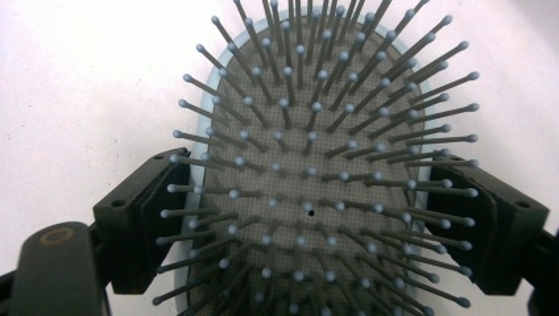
> Depth check: which is nearer the camera, the point at 434,271 or the point at 488,198?
point at 488,198
> Please tell me whether the point at 157,82 or the pale blue hairbrush at 310,163 is farther from the camera.
point at 157,82
> is the camera less than 4.3 cm away from the point at 56,179
Reply YES or NO.
NO.
> Estimate the distance between the camera and the point at 145,13. Answer in centimetres. Leave out the unit.
10.4
> Report the depth value at the point at 514,146. Answer in centimetres. Leave out the unit.
10.3
